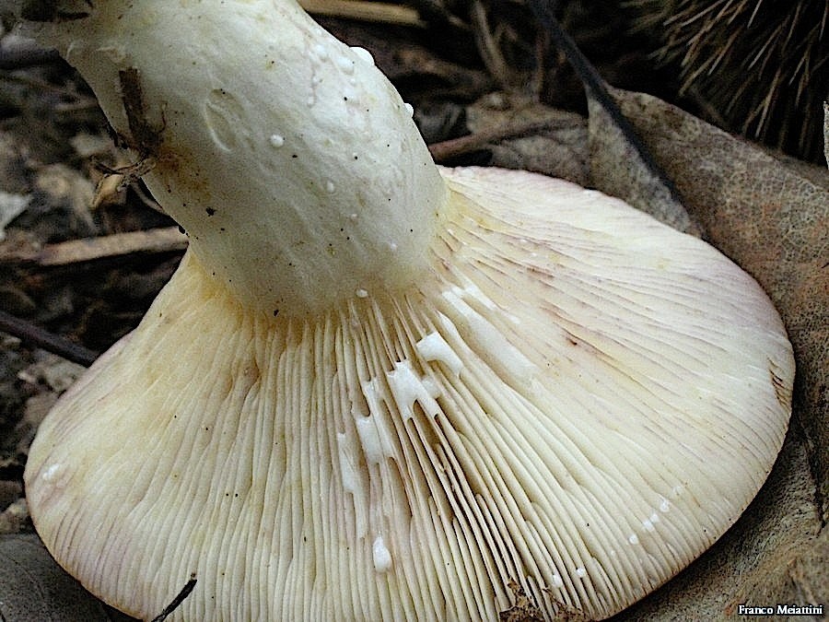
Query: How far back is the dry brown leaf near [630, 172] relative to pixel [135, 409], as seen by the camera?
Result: 22 mm
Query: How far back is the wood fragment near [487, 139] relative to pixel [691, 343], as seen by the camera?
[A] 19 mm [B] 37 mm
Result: B
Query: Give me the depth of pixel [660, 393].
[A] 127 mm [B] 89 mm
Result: A
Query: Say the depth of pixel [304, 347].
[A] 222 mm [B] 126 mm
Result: B
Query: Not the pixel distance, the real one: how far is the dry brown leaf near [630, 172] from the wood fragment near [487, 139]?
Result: 20 mm
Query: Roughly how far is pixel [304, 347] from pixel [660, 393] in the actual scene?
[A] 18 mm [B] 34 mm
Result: B
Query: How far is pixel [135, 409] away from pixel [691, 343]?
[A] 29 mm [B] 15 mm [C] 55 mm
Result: C
